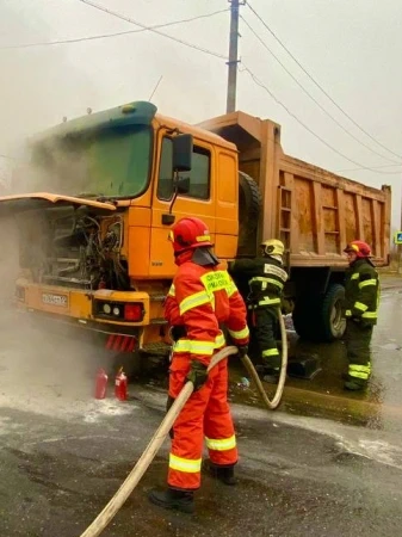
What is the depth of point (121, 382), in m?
4.484
